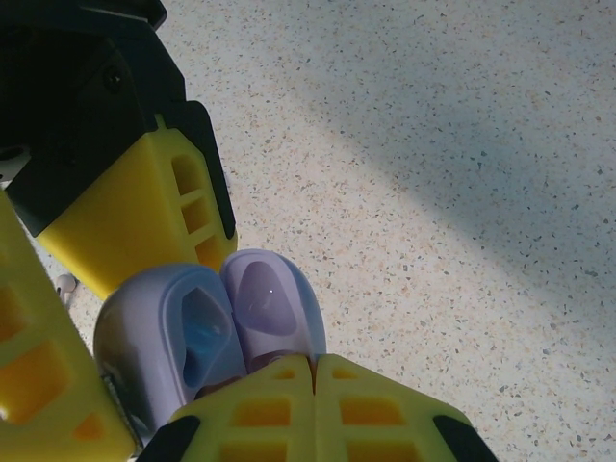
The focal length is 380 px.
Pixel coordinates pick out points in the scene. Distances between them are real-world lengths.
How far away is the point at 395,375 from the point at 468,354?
0.050 metres

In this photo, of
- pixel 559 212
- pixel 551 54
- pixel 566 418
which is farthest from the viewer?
pixel 551 54

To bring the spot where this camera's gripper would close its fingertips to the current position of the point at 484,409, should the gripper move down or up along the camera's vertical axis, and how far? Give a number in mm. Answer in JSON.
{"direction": "down", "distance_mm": 77}

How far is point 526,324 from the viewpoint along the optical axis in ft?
0.810

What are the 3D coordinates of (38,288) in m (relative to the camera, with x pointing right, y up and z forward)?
(-0.047, -0.009, 0.066)

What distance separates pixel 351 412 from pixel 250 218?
0.244m

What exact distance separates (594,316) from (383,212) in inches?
6.00

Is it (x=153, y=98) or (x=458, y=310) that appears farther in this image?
(x=458, y=310)

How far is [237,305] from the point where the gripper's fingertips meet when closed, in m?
0.026

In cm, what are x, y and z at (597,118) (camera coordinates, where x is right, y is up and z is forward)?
(21.2, 8.5, 27.4)

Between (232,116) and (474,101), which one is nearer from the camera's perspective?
(474,101)

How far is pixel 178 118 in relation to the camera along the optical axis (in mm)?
104

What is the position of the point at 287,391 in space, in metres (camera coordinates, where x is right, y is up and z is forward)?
(-0.004, -0.030, 0.072)

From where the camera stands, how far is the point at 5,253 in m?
0.062

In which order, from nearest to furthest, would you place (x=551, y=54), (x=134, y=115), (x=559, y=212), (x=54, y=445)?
1. (x=54, y=445)
2. (x=134, y=115)
3. (x=559, y=212)
4. (x=551, y=54)

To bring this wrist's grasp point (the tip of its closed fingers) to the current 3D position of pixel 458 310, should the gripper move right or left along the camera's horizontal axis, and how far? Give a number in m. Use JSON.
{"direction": "right", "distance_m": 0.101}

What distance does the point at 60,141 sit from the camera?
96mm

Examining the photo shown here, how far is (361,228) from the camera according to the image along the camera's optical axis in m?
0.285

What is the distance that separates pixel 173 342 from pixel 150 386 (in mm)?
11

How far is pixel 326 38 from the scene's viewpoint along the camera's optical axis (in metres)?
0.336

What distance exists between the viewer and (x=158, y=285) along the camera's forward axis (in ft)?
0.267

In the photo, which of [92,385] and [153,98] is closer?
[92,385]

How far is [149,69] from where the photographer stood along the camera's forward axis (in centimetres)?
9.8

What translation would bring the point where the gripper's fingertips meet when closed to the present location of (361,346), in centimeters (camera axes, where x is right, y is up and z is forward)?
(3.5, -4.3, 17.0)

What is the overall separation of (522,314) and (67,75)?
0.272 meters

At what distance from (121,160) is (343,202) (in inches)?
8.36

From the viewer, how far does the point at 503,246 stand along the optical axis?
0.262 meters
